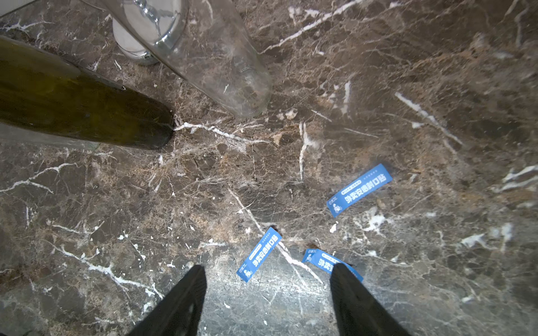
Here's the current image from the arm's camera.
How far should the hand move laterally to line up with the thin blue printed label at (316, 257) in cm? right 6
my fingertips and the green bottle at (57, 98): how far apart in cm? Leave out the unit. 24
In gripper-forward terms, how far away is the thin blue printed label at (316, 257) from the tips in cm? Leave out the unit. 10
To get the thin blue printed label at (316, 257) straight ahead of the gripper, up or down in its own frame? down
